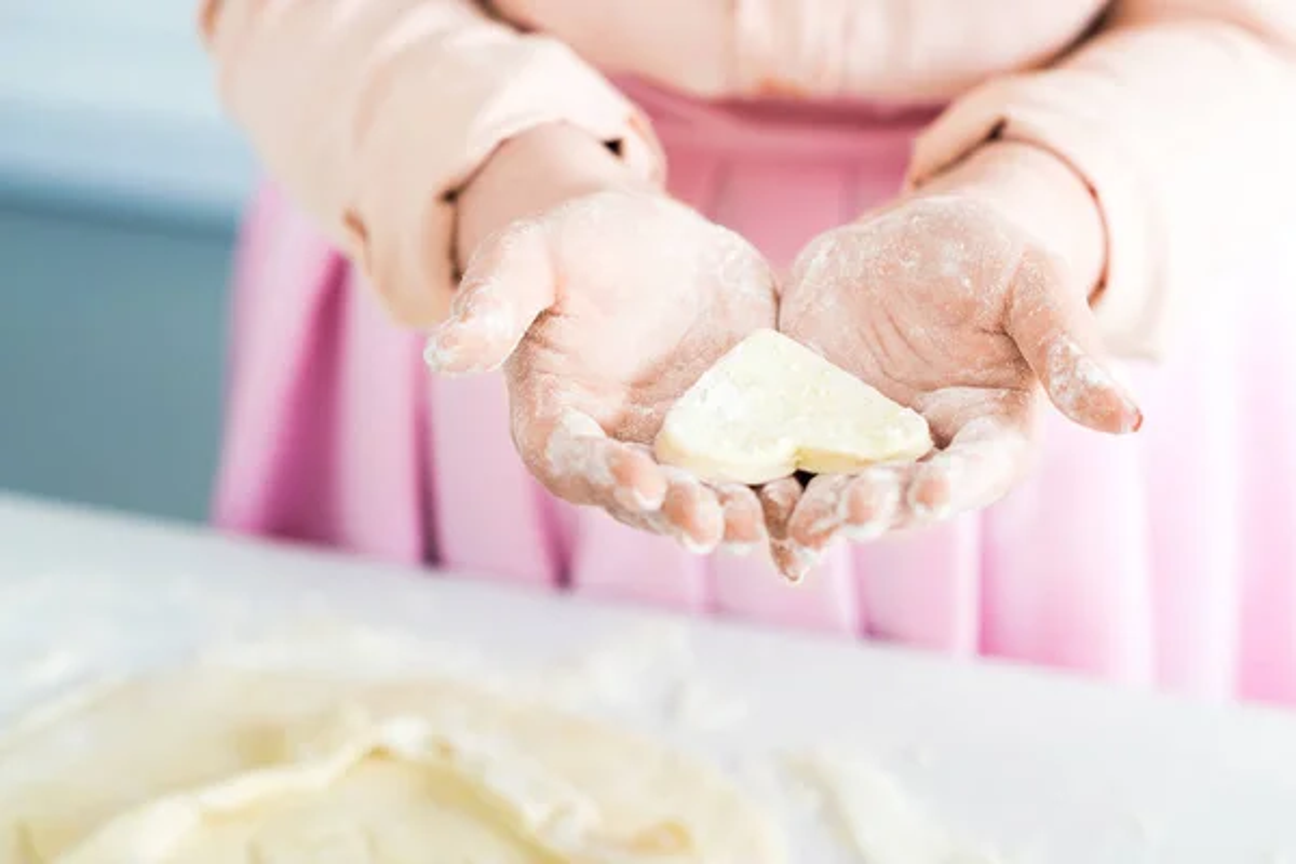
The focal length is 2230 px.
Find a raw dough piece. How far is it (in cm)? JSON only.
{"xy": [785, 417], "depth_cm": 82.7}
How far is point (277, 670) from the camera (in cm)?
108.5
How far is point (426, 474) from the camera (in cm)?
117.9
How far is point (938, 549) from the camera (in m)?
1.07
